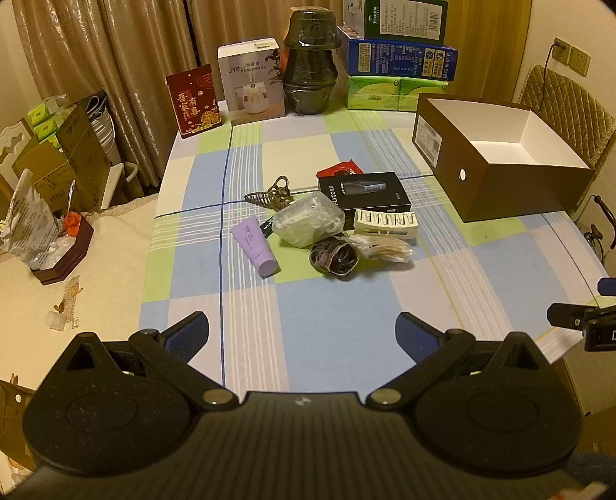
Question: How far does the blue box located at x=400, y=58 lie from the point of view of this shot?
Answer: 53.8 centimetres

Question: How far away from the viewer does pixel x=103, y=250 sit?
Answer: 77.4 centimetres

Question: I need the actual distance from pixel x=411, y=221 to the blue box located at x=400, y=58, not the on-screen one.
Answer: 45.0 centimetres

